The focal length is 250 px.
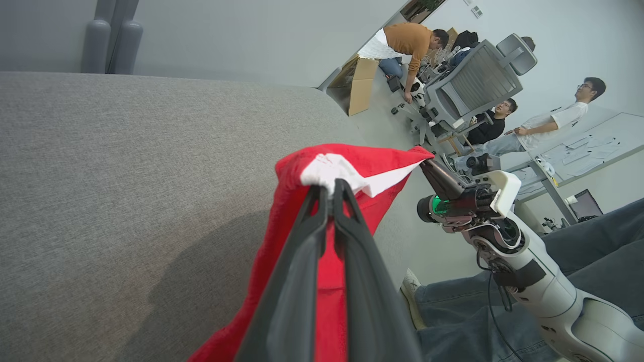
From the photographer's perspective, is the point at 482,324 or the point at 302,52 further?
the point at 302,52

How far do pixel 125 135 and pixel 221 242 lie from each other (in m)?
0.138

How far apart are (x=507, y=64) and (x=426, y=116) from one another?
638mm

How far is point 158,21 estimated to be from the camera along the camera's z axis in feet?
1.566

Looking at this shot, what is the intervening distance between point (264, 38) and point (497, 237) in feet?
2.389

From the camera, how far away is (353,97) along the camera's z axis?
4.726ft

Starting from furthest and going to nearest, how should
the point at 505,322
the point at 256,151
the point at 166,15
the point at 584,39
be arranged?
the point at 584,39
the point at 505,322
the point at 166,15
the point at 256,151

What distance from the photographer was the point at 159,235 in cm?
20.8

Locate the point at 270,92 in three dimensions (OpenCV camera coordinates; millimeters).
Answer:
(-88, -144, 429)

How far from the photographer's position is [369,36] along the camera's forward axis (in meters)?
0.965

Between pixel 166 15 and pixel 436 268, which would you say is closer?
pixel 166 15

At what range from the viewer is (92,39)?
0.408 meters

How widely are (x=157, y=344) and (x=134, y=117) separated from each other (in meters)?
0.208

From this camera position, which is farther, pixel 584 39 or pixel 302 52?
pixel 584 39

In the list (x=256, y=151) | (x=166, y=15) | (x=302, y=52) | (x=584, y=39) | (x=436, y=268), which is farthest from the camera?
(x=584, y=39)

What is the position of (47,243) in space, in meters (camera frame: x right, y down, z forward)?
(-0.188, 0.048, 0.158)

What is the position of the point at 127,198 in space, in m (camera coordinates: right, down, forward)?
(-0.165, 0.021, 0.205)

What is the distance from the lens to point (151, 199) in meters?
0.217

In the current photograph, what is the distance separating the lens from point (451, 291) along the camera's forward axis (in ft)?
2.593

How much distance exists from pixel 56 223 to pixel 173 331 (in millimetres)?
116

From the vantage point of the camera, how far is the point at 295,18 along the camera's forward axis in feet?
2.244

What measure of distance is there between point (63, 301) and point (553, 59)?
12.070 feet

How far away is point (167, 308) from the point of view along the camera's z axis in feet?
0.619
